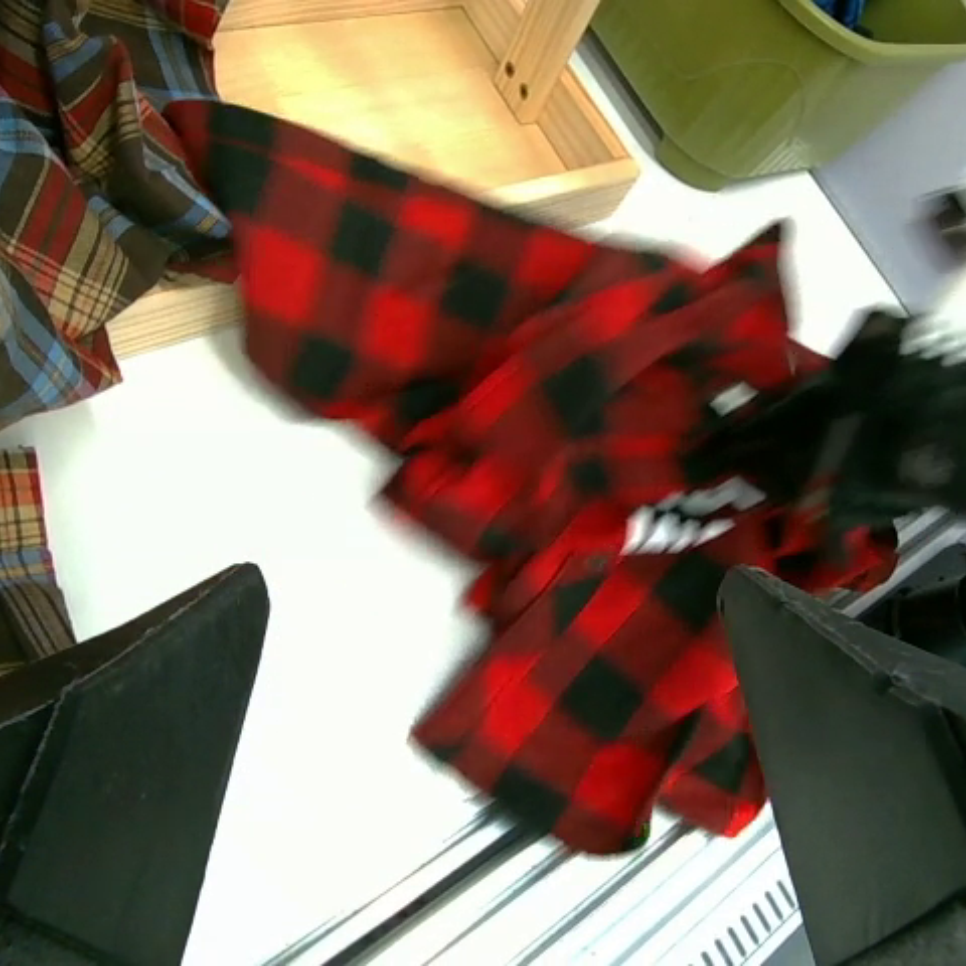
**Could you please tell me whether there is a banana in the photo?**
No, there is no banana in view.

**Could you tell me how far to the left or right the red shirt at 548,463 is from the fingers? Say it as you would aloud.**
Right two centimetres

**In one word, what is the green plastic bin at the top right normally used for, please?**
Storage

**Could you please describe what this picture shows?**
A red and black checked cloth item is being handled above a white surface, with other plaid fabric, a light wooden tray or frame and a green bin nearby, and dark gripper fingers at the lower edges.

